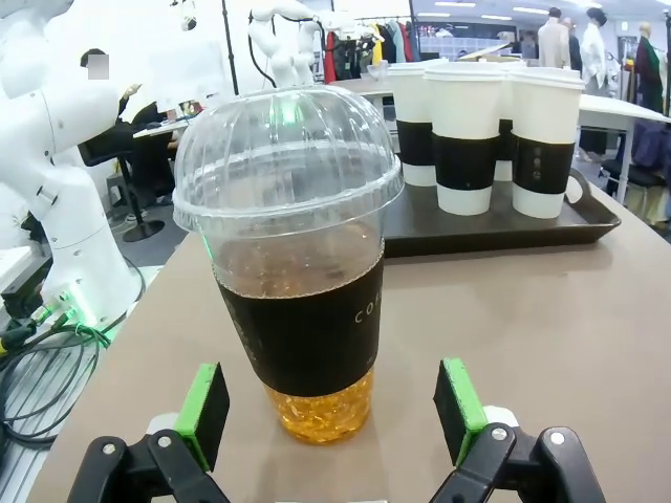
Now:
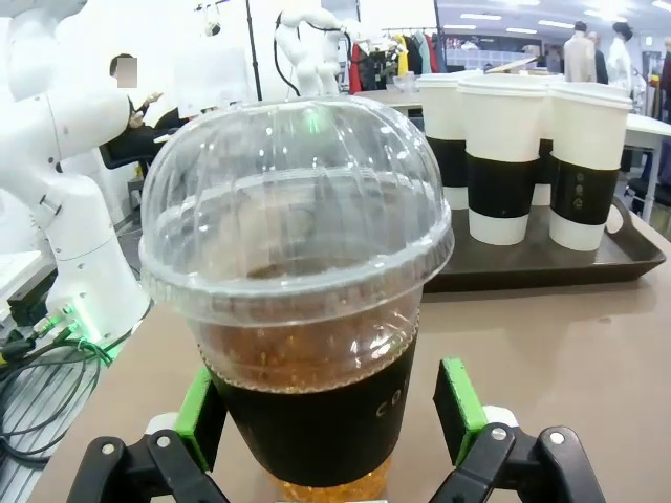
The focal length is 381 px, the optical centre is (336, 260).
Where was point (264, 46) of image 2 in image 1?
[239, 40]
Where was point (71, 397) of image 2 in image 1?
[71, 379]
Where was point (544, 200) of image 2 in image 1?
[507, 176]
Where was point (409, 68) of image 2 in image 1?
[383, 57]
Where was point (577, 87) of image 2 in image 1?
[534, 71]
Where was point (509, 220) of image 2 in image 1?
[473, 192]
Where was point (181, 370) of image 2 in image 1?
[184, 332]
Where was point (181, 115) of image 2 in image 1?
[160, 110]
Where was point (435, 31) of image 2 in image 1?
[409, 20]
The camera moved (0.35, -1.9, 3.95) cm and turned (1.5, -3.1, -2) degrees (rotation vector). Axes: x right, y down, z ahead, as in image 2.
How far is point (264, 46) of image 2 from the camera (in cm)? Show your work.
Same point in image 1: (239, 40)
Lens distortion: too large to triangulate
Depth by eye ≈ 214.6 cm
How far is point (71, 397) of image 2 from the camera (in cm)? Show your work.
Same point in image 1: (71, 379)
Lens distortion: too large to triangulate
Depth by eye ≈ 40.9 cm
